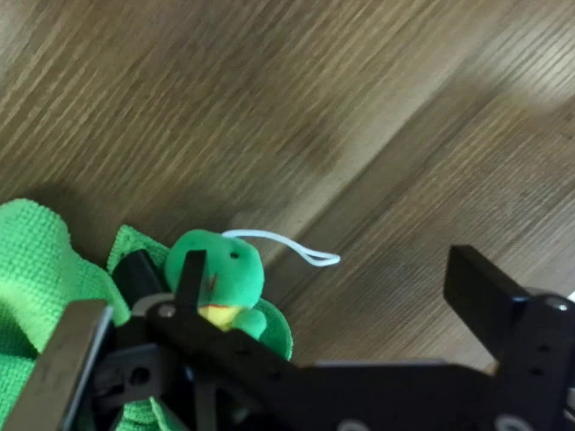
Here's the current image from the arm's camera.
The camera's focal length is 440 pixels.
[request] Which lies at a shorter distance from the camera: pixel [248, 85] or pixel [564, 316]?
[reply] Pixel [564, 316].
[request] Pixel [444, 45] vs pixel [516, 166]: is the first one nearer the camera? Answer yes or no.
[reply] Yes.
[request] closer to camera: pixel [14, 45] or pixel [378, 67]?
[reply] Pixel [14, 45].
[request] Give an estimate of the distance between the table at [260, 120] and pixel [378, 67]. Use millimeters.
[reply] Roughly 52 mm.
[request] Is distance camera to the table at [260, 120] smaller than 100 mm? Answer yes or no.
[reply] No.
